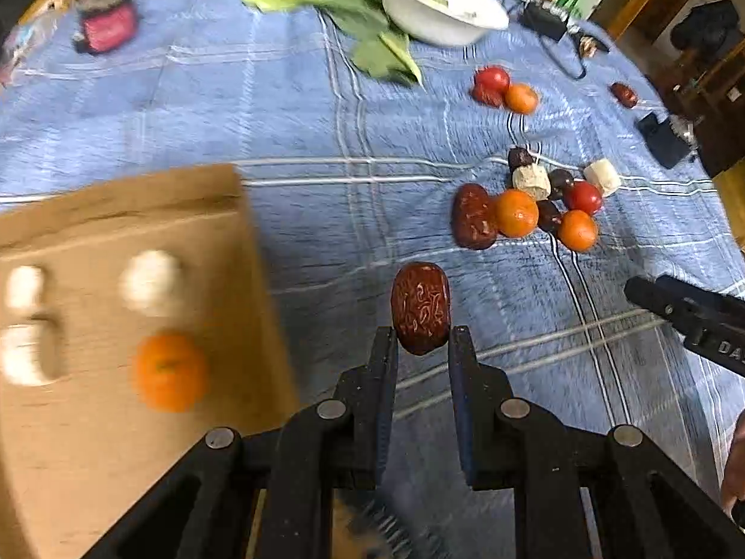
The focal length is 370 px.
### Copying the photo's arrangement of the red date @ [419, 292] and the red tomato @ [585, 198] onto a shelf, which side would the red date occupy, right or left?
left

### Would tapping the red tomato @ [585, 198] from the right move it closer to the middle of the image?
yes

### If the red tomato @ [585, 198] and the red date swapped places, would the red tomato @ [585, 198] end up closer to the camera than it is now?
yes

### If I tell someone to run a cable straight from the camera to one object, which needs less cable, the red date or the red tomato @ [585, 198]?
the red date

